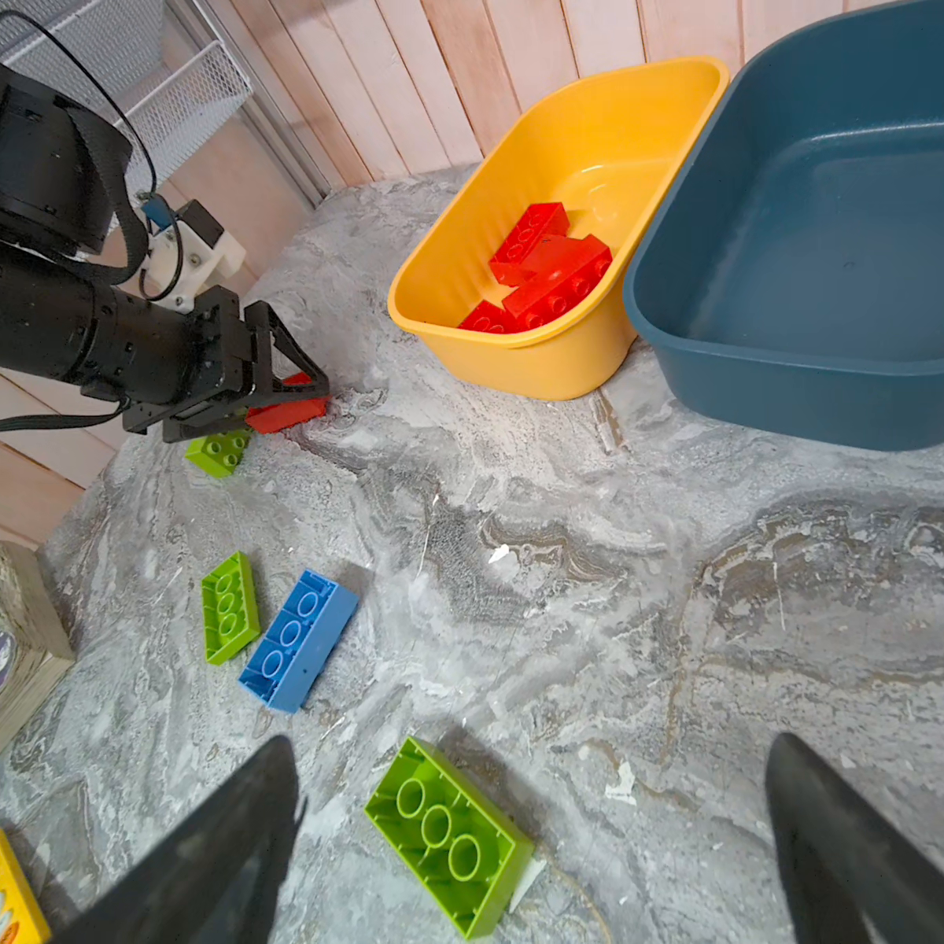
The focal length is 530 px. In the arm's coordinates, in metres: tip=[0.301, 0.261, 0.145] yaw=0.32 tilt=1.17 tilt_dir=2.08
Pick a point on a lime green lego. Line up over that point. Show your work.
Lime green lego: at (463, 847)
Where the gripper would land: (686, 842)
Gap right in the image ≈ -0.083 m
Gap up in the image ≈ -0.001 m
Image right, in the arm's axes = (cos(yaw), sin(yaw)) = (cos(0.32), sin(0.32)) = (0.949, 0.315)
Image up, in the arm's axes = (-sin(yaw), cos(yaw)) = (-0.315, 0.949)
Move = gap right × image right + gap up × image up = -0.083 × (0.949, 0.315) + (-0.001) × (-0.315, 0.949) = (-0.078, -0.027) m
New position = tip + move = (0.301, 0.261) + (-0.078, -0.027) = (0.223, 0.234) m
Distance to move = √((-0.078)² + (-0.027)²) = 0.083 m
Lined up to begin with (within 0.02 m)? 0.083 ≥ 0.02, so no
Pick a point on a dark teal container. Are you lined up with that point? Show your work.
Dark teal container: at (872, 244)
Where the gripper would land: (686, 842)
Gap right in the image ≈ 0.148 m
Gap up in the image ≈ 0.256 m
Image right, in the arm's axes = (cos(yaw), sin(yaw)) = (cos(0.32), sin(0.32)) = (0.949, 0.315)
Image up, in the arm's axes = (-sin(yaw), cos(yaw)) = (-0.315, 0.949)
Move = gap right × image right + gap up × image up = 0.148 × (0.949, 0.315) + 0.256 × (-0.315, 0.949) = (0.060, 0.290) m
New position = tip + move = (0.301, 0.261) + (0.060, 0.290) = (0.361, 0.551) m
Distance to move = √(0.060² + 0.290²) = 0.296 m
Lined up (within 0.02 m)? 0.296 ≥ 0.02, so no
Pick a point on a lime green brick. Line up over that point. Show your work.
Lime green brick: at (216, 454)
Where the gripper would land: (686, 842)
Gap right in the image ≈ -0.333 m
Gap up in the image ≈ 0.253 m
Image right, in the arm's axes = (cos(yaw), sin(yaw)) = (cos(0.32), sin(0.32)) = (0.949, 0.315)
Image up, in the arm's axes = (-sin(yaw), cos(yaw)) = (-0.315, 0.949)
Move = gap right × image right + gap up × image up = -0.333 × (0.949, 0.315) + 0.253 × (-0.315, 0.949) = (-0.396, 0.135) m
New position = tip + move = (0.301, 0.261) + (-0.396, 0.135) = (-0.095, 0.396) m
Distance to move = √((-0.396)² + 0.135²) = 0.418 m
Lined up to begin with (within 0.02 m)? 0.418 ≥ 0.02, so no
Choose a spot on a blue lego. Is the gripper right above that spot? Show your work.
Blue lego: at (290, 657)
Where the gripper would land: (686, 842)
Gap right in the image ≈ -0.201 m
Gap up in the image ≈ 0.083 m
Image right, in the arm's axes = (cos(yaw), sin(yaw)) = (cos(0.32), sin(0.32)) = (0.949, 0.315)
Image up, in the arm's axes = (-sin(yaw), cos(yaw)) = (-0.315, 0.949)
Move = gap right × image right + gap up × image up = -0.201 × (0.949, 0.315) + 0.083 × (-0.315, 0.949) = (-0.217, 0.015) m
New position = tip + move = (0.301, 0.261) + (-0.217, 0.015) = (0.084, 0.276) m
Distance to move = √((-0.217)² + 0.015²) = 0.218 m
Lined up (within 0.02 m)? 0.218 ≥ 0.02, so no
